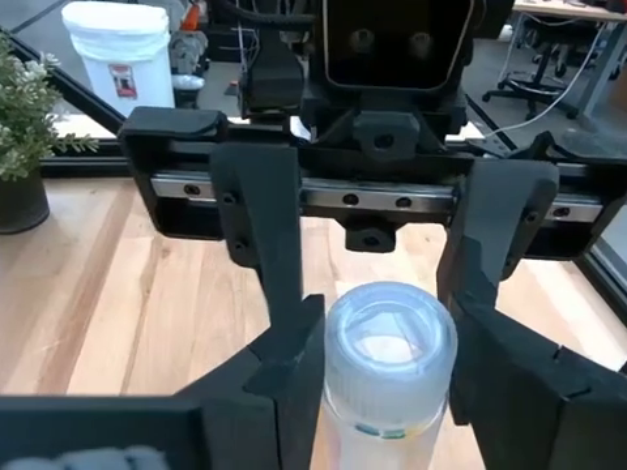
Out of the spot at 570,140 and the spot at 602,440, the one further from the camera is the spot at 570,140.
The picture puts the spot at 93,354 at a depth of 38 centimeters.
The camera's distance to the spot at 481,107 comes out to 297 centimeters.
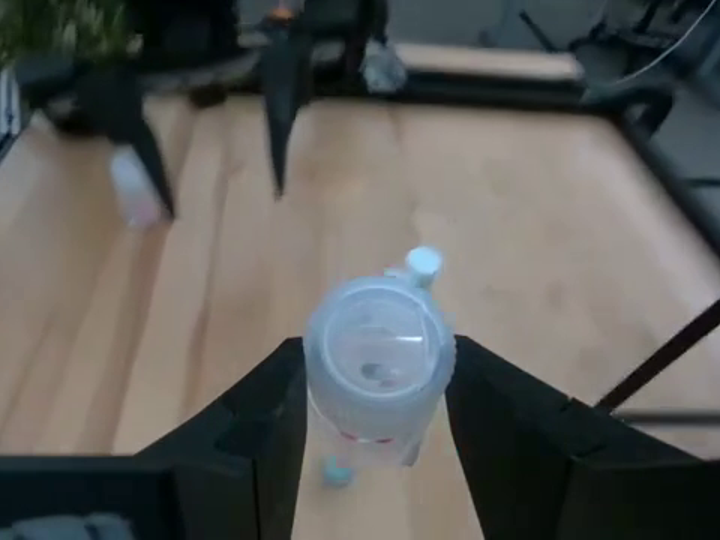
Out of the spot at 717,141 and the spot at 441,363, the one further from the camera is the spot at 717,141.
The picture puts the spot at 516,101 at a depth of 66 centimeters.
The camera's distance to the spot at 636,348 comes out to 42 centimeters.
